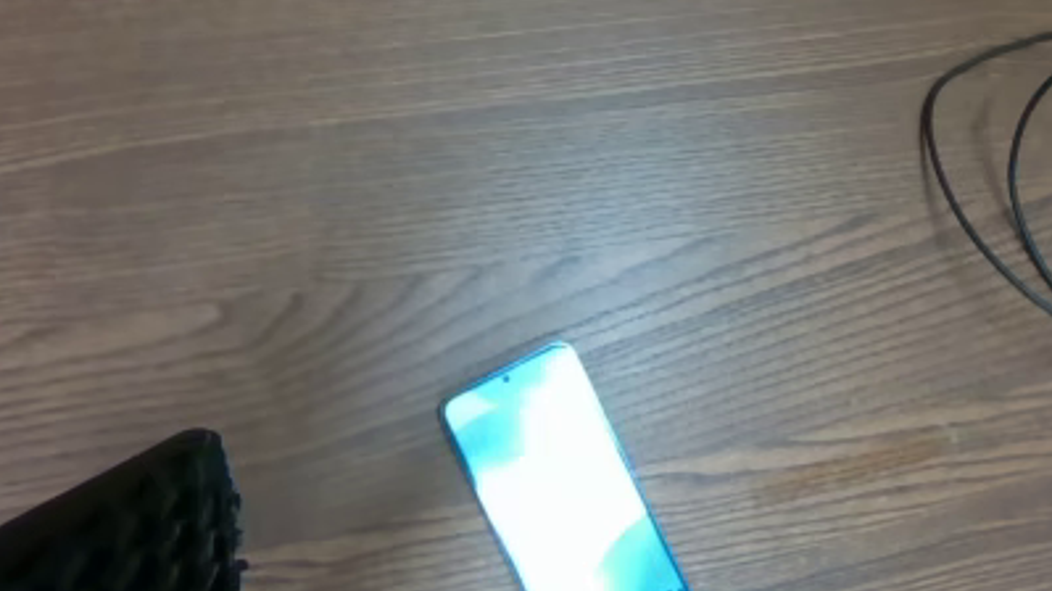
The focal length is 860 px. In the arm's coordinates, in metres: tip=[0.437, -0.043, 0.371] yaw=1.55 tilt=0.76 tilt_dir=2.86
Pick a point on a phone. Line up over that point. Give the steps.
Phone: pixel (536, 447)
Going straight down, the gripper lands at: (472, 426)
Gap right in the picture ≈ 0.033 m
Gap up in the picture ≈ -0.010 m
Picture right, in the arm's axes = (cos(yaw), sin(yaw)) = (cos(1.55), sin(1.55)) = (0.021, 1.000)
Picture up, in the arm's axes = (-sin(yaw), cos(yaw)) = (-1.000, 0.021)
Move = gap right × picture right + gap up × picture up = 0.033 × (0.021, 1.000) + (-0.010) × (-1.000, 0.021) = (0.011, 0.033) m
Target = tip + move = (0.437, -0.043) + (0.011, 0.033) = (0.448, -0.010) m
Length of the move = √(0.011² + 0.033²) = 0.035 m
Already lined up (within 0.02 m)? 0.035 ≥ 0.02, so no
